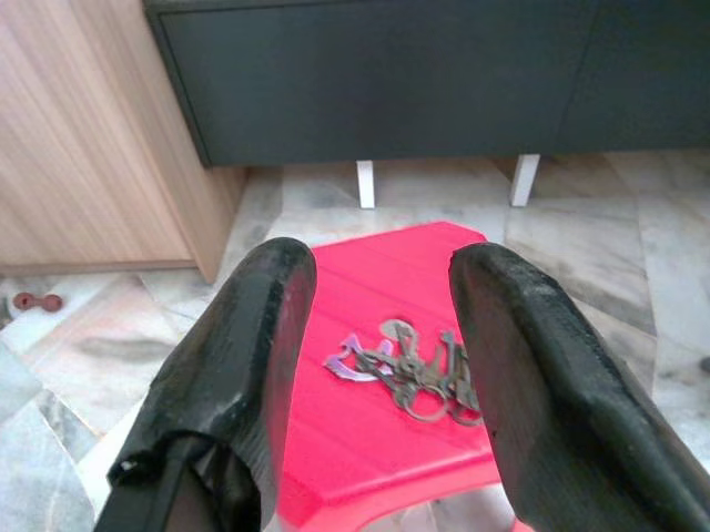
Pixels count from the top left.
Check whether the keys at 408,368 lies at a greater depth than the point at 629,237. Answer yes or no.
no
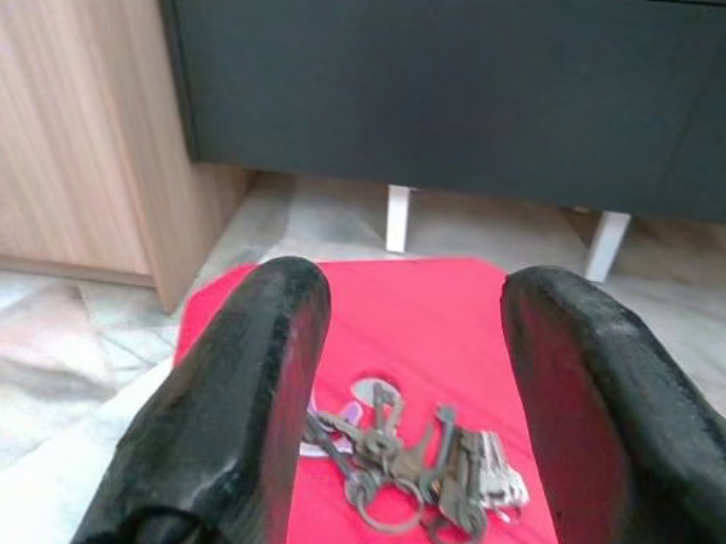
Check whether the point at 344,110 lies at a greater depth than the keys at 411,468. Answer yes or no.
yes
